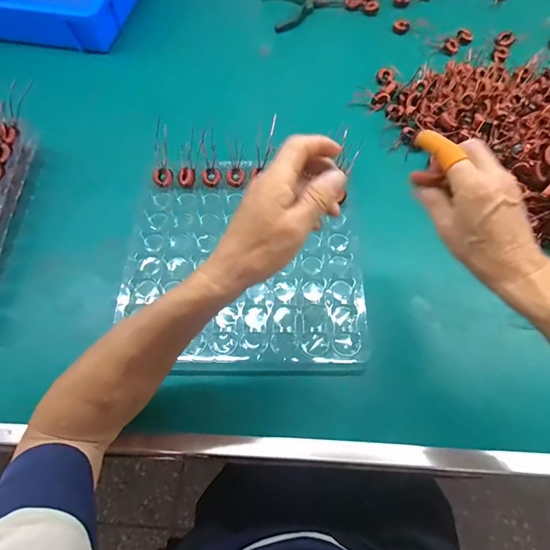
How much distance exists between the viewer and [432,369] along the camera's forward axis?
0.45 meters

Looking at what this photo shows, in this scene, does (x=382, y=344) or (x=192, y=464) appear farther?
(x=192, y=464)

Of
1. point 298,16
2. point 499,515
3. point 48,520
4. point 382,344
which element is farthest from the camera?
point 499,515

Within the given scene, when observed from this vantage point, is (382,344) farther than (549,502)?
No

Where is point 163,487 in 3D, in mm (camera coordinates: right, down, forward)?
(-288, 549, 993)

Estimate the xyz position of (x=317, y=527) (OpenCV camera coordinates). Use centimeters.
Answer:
(4.9, 28.9, 43.9)

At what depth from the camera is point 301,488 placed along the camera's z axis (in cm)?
45.2

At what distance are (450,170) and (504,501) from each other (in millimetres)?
1010

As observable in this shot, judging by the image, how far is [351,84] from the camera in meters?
0.69

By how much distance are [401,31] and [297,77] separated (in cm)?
19.8

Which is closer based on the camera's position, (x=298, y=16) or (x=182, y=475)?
(x=298, y=16)

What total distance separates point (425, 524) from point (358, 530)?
0.09 metres

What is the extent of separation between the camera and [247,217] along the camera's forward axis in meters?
0.29

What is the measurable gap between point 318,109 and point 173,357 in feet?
1.74

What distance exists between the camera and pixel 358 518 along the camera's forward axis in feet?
1.45

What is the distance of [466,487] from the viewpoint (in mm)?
978

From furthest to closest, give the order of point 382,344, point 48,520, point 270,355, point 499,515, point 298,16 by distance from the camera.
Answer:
point 499,515 → point 298,16 → point 382,344 → point 270,355 → point 48,520

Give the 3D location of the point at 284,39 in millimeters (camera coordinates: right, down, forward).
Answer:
(18, -422, 692)

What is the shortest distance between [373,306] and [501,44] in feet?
1.73

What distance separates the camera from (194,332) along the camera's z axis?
0.33 meters

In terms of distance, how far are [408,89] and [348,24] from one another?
0.21 meters

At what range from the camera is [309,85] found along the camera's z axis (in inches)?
27.04

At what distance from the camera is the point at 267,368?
427 mm
